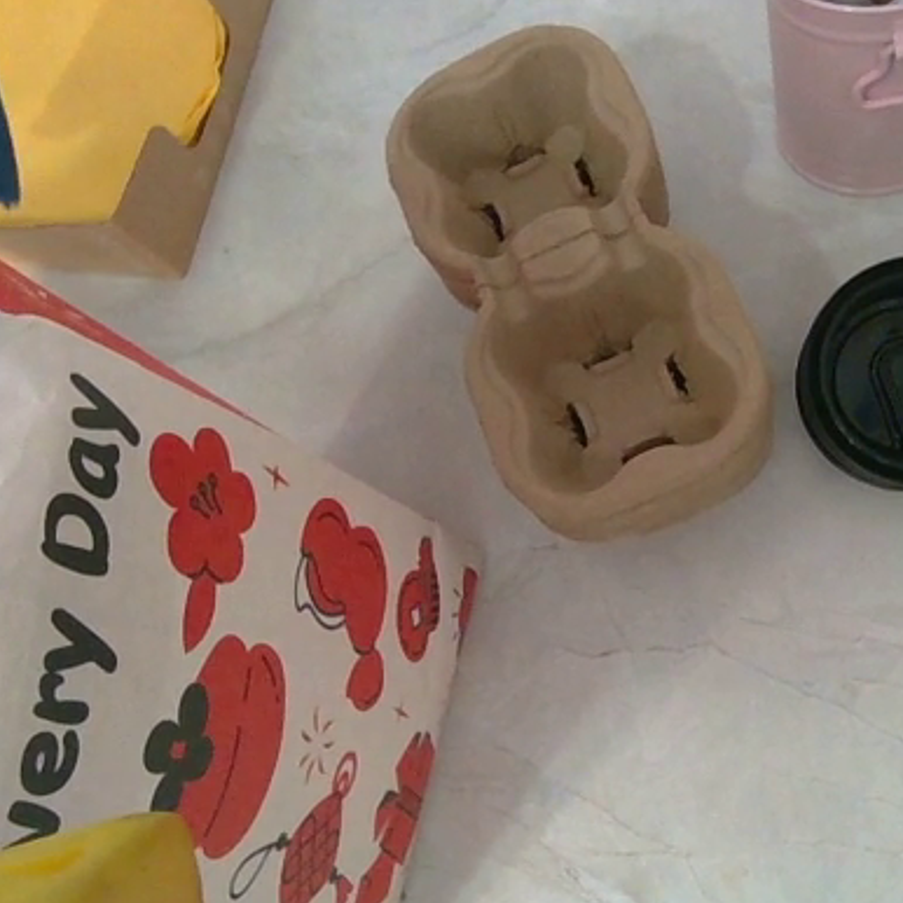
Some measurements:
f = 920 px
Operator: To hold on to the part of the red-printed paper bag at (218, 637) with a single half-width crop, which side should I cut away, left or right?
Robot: Right.
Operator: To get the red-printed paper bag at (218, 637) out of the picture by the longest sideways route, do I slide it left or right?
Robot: Right.
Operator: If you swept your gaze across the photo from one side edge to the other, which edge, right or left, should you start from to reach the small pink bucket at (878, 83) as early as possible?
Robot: Right.
